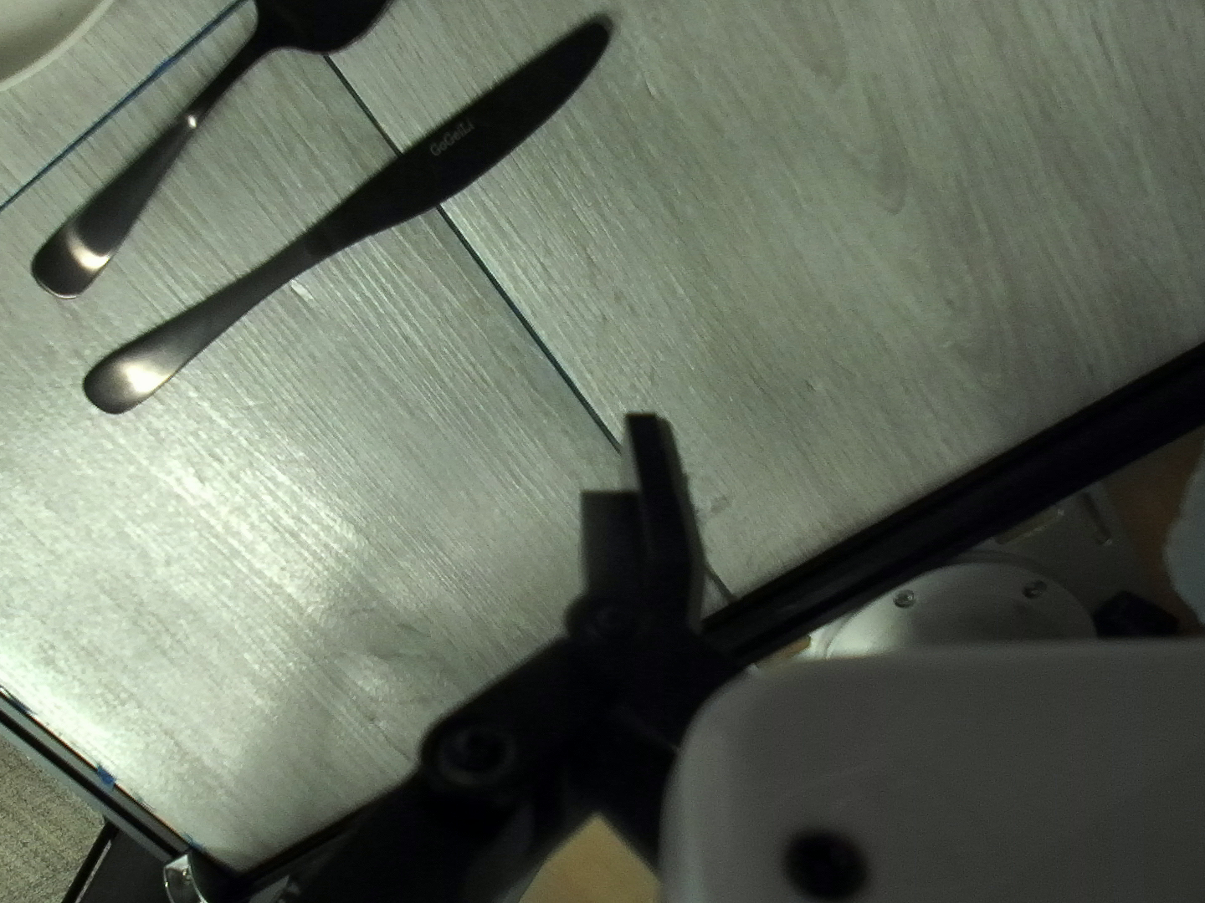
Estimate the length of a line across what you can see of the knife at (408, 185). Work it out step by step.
Real size ≈ 24.0 cm
Opposite edges: (94, 404), (604, 49)
Size in the image = √((604 - 94)² + (404 - 49)²) = 621 px
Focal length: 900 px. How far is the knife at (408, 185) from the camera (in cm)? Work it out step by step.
Distance from the camera = focal length · real size / size in the image = 900 · 24.0 / 621 = 34.8 cm
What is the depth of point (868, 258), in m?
0.339
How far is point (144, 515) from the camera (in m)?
0.384
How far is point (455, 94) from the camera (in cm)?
31.2
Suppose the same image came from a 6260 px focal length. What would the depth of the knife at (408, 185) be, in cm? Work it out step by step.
Distance from the camera = focal length · real size / size in the image = 6260 · 24.0 / 621 = 241.9 cm
